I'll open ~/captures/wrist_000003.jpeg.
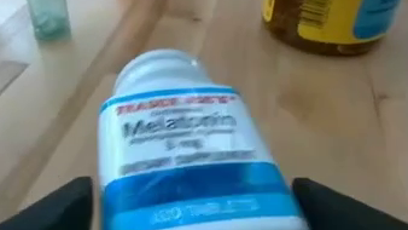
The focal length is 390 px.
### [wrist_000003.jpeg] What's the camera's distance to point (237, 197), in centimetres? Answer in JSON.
{"answer_cm": 9.4}

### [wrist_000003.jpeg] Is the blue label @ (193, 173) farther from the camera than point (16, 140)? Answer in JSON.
{"answer": false}

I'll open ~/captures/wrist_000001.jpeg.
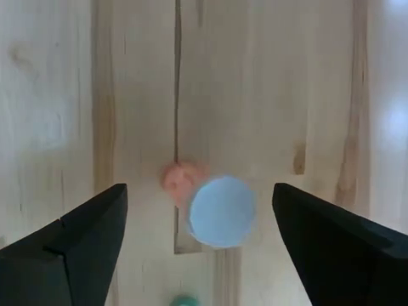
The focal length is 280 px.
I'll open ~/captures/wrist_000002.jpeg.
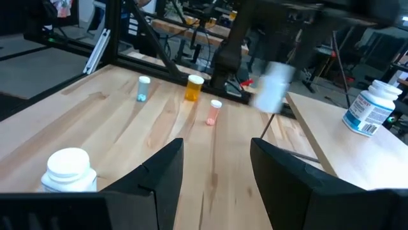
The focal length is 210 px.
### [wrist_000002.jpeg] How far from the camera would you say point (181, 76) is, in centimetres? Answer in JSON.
{"answer_cm": 69.3}

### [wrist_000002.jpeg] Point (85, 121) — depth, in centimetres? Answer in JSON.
{"answer_cm": 41.2}

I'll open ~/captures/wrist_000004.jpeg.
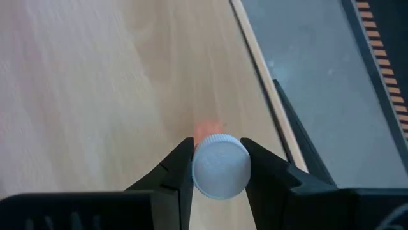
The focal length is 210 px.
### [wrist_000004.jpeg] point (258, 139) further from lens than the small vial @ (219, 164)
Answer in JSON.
{"answer": true}

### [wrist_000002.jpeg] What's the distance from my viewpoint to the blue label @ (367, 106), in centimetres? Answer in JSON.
{"answer_cm": 32.4}

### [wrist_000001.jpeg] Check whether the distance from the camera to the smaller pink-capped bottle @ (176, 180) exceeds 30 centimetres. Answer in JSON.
{"answer": false}

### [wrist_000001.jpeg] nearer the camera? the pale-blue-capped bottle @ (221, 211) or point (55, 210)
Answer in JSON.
{"answer": "pale-blue-capped bottle @ (221, 211)"}

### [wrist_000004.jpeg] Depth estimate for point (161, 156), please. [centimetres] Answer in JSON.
{"answer_cm": 15.6}

